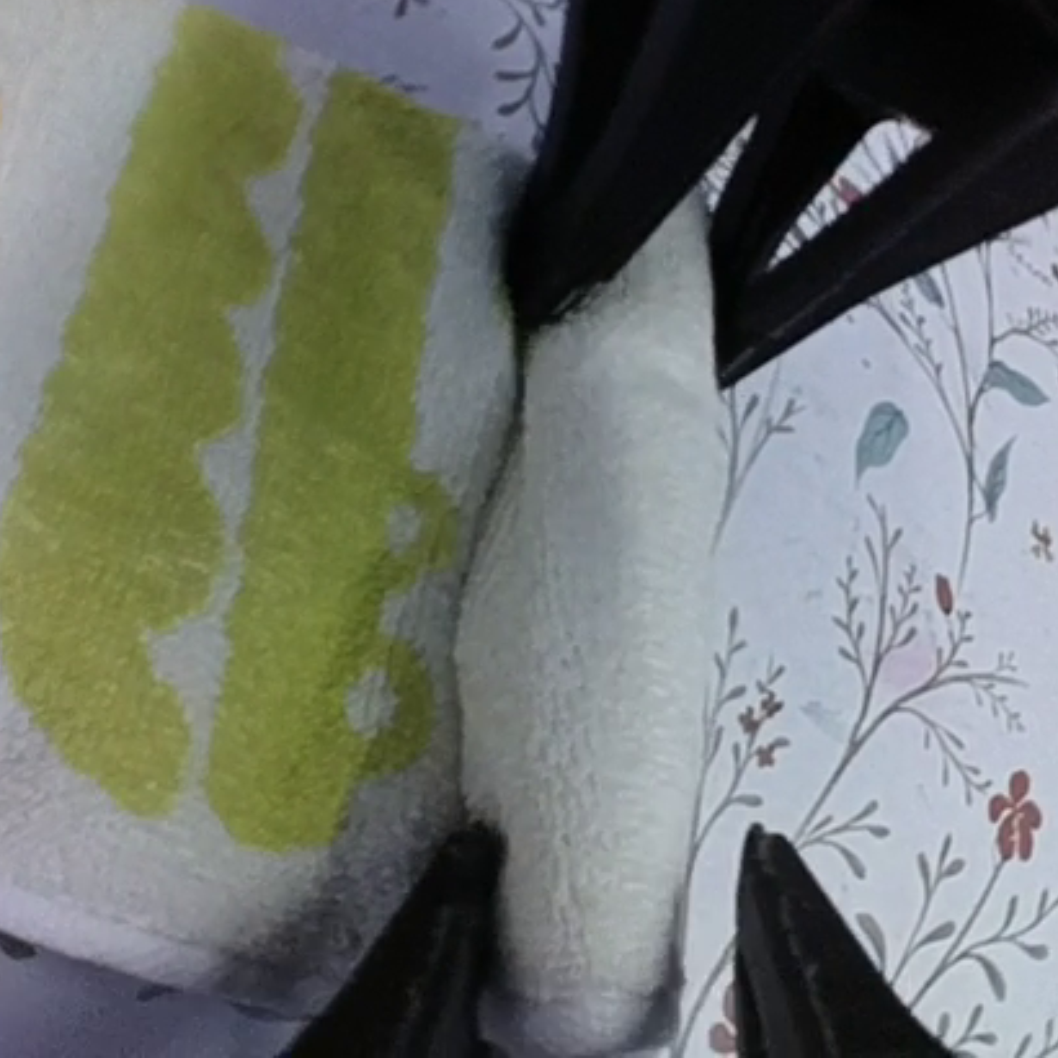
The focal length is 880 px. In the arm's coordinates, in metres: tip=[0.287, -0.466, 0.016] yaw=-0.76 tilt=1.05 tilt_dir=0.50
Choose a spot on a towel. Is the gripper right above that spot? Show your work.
Towel: pixel (171, 406)
Going straight down, the gripper lands at: (617, 870)
Gap right in the image: about -0.059 m
Gap up in the image: about 0.046 m
Image right, in the arm's axes = (cos(yaw), sin(yaw)) = (cos(-0.76), sin(-0.76)) = (0.725, -0.689)
Image up, in the arm's axes = (-sin(yaw), cos(yaw)) = (0.689, 0.725)
Move = gap right * image right + gap up * image up = -0.059 * (0.725, -0.689) + 0.046 * (0.689, 0.725) = (-0.011, 0.074) m
Target = tip + move = (0.287, -0.466) + (-0.011, 0.074) = (0.276, -0.392) m
Distance to move = sqrt((-0.011)^2 + 0.074^2) = 0.075 m
Lined up (within 0.02 m)? 0.075 >= 0.02, so no
